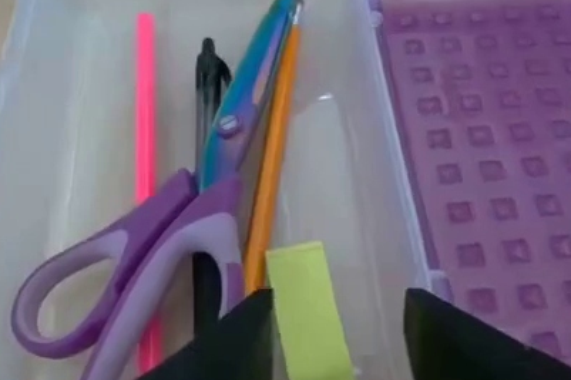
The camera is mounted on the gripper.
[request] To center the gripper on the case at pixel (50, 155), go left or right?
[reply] Confirmed: left.
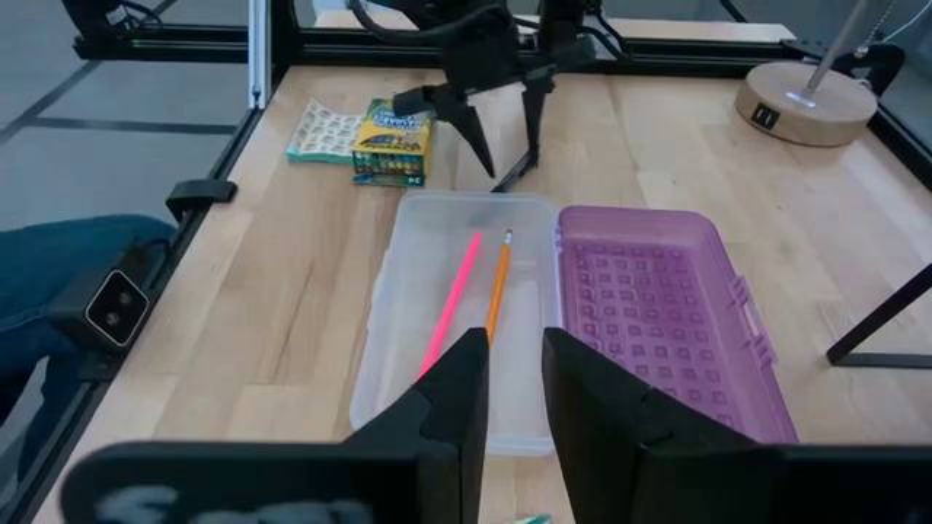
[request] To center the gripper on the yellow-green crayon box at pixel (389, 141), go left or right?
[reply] Confirmed: left.
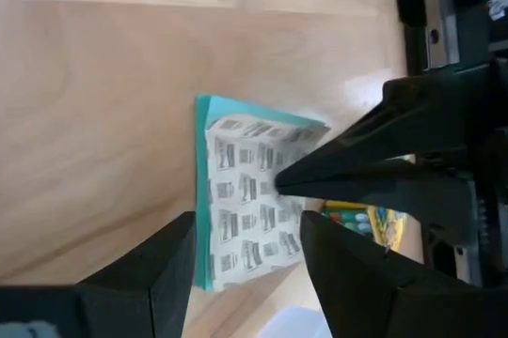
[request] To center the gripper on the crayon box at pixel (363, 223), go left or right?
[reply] Confirmed: right.
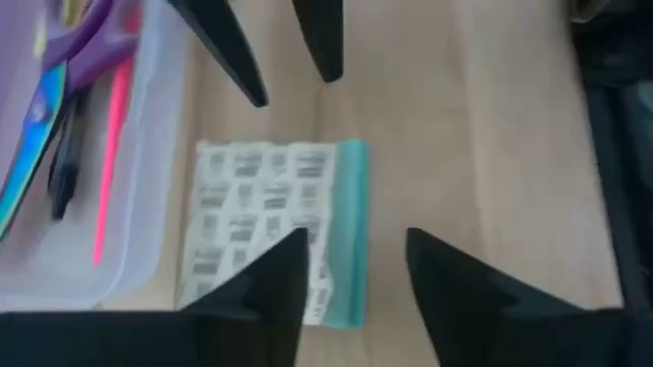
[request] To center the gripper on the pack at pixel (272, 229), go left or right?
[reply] Confirmed: left.
